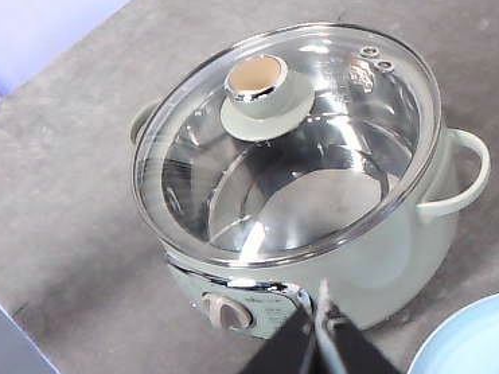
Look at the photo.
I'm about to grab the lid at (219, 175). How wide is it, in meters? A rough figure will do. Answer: 0.24 meters
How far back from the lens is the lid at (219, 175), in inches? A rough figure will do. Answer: 20 inches
